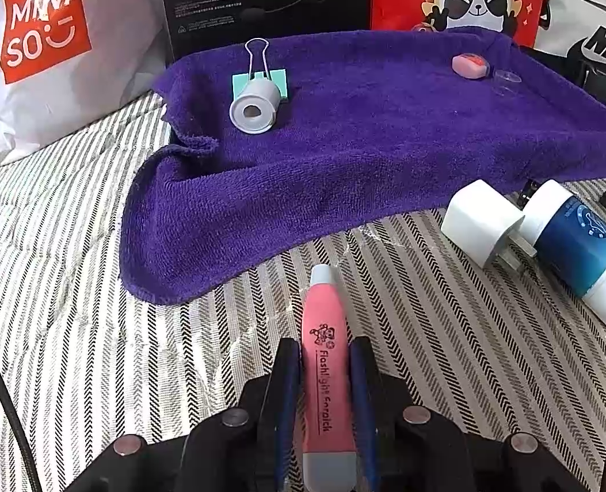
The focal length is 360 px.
I need to know if the pink flashlight pen at pixel (325, 366) is closer than 6 cm to the camera. (Y/N)
Answer: N
Does the white tape roll at pixel (253, 106) appear closer to the camera than the white plug adapter at pixel (482, 220) in this picture? (Y/N)
Answer: N
Please report the distance between the lens and the pink eraser at pixel (469, 64). (in centimetres) No need to be exact.
Answer: 28
Is the spot at pixel (57, 133) less than 48 cm out from the lens? (Y/N)
Answer: Y
How far is the spot at pixel (225, 114) from me, looking through this camera (centimetres)? No need to be exact.
Answer: 24
